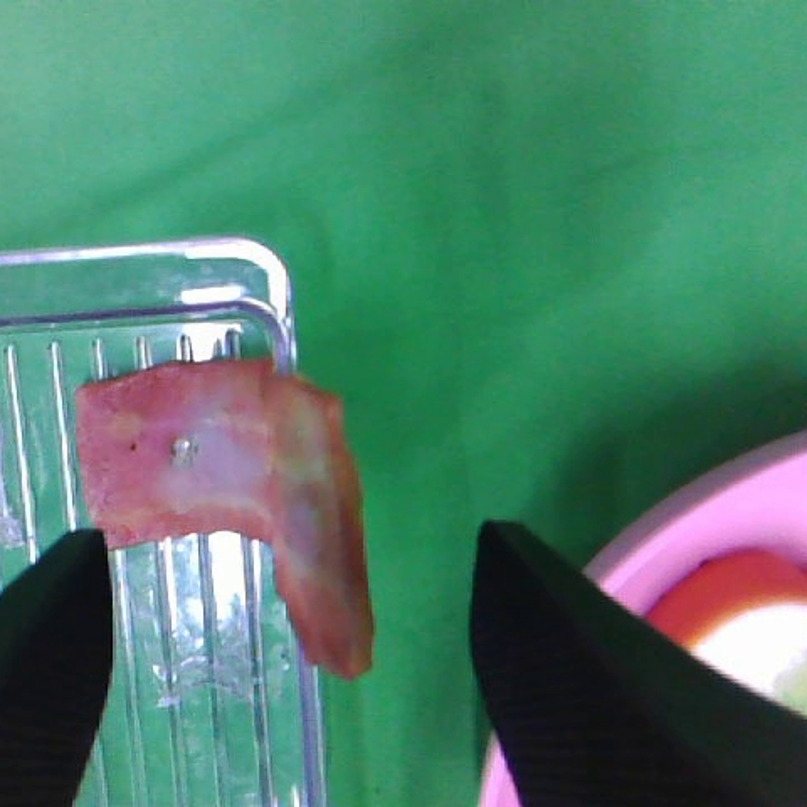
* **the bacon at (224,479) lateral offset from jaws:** 0.014 m to the left
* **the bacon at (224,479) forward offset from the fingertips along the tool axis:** 0.079 m
